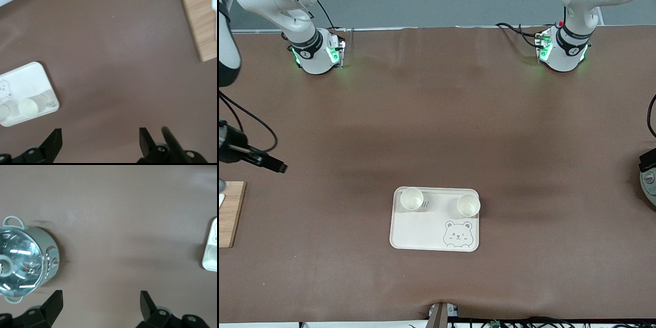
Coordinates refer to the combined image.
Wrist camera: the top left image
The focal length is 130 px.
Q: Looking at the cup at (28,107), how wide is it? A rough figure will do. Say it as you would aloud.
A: seven centimetres
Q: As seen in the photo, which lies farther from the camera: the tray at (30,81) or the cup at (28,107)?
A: the tray
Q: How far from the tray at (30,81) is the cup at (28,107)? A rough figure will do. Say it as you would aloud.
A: thirteen centimetres
